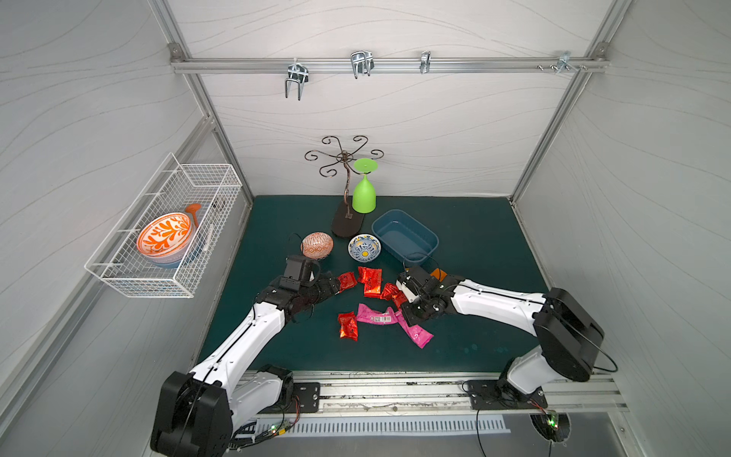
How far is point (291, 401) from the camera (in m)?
0.73
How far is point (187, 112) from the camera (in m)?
0.87
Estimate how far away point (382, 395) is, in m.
0.77
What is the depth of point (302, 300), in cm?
64.4
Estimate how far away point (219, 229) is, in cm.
70.9
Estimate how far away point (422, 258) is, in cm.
96.7
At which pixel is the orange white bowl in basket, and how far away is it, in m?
(162, 240), 0.650 m
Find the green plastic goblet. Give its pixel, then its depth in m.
(363, 198), 0.926 m
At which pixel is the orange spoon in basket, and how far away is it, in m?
(193, 208), 0.763 m
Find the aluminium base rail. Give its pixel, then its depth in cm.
(351, 394), 76.5 cm
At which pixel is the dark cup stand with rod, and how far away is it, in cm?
(347, 223), 113.8 cm
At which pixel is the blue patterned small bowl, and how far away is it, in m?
(362, 247), 1.066 m
